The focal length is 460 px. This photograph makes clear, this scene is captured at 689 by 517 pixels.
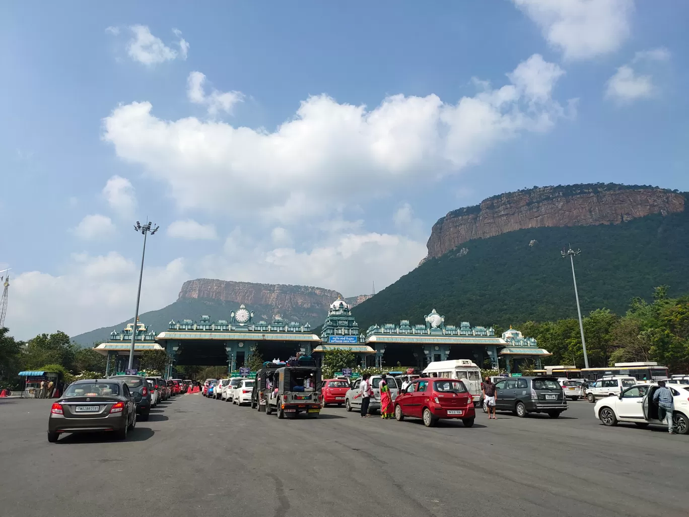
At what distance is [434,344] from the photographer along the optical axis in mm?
60375

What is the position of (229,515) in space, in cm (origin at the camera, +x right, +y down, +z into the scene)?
(-130, 291, 525)

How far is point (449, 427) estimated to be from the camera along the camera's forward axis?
1491cm

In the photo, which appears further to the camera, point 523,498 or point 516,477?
point 516,477

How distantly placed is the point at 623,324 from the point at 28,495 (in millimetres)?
73452

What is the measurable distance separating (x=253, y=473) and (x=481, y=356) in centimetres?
6134

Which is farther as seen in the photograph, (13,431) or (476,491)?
(13,431)

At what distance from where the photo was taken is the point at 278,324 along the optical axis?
57844mm

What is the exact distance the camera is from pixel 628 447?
1061 centimetres

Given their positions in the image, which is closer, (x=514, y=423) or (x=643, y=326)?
(x=514, y=423)

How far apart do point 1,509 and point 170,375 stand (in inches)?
2164

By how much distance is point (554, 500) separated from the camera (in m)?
5.97

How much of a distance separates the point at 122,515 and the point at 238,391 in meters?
23.0

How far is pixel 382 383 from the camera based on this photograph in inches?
733

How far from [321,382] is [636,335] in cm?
5812

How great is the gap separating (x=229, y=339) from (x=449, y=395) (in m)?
43.7

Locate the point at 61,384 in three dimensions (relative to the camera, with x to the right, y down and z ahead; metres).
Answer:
(-22.53, 10.03, 36.81)

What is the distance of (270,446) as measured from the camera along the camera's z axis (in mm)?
10352

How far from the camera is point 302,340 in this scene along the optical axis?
55906mm

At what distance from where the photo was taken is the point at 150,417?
698 inches

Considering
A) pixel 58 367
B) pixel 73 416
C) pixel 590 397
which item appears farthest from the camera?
pixel 58 367

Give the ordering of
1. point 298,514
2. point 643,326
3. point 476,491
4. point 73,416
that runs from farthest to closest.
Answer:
point 643,326, point 73,416, point 476,491, point 298,514

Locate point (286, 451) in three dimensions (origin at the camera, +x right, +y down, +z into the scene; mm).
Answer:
(-1209, 4038, 9703)
